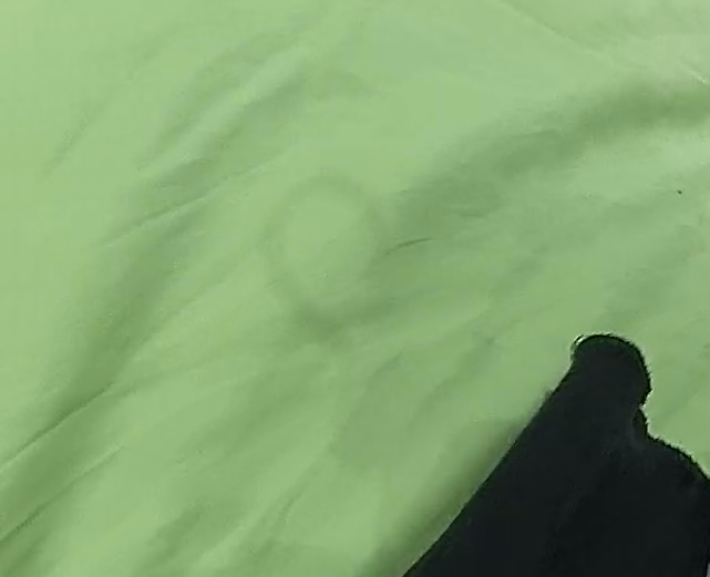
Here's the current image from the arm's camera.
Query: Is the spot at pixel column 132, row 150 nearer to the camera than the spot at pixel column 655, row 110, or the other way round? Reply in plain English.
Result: The spot at pixel column 132, row 150 is closest.
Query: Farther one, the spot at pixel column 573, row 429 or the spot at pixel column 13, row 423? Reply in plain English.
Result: The spot at pixel column 573, row 429 is the more distant one.
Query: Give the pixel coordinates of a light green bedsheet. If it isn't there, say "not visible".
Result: column 92, row 138
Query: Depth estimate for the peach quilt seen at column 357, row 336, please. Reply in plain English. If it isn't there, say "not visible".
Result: not visible
